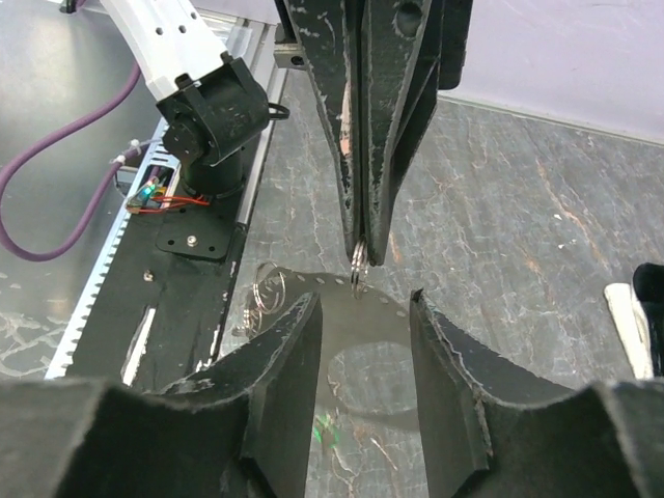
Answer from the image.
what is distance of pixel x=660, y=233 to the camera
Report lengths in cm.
I'd say 57.4 cm.
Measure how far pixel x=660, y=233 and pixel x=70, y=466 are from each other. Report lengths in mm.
Around 716 mm, point to point.
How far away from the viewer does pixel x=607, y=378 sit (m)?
Roughly 0.454 m.
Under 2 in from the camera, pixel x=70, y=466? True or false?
True
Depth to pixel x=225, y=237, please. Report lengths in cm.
About 47.2 cm from the camera.
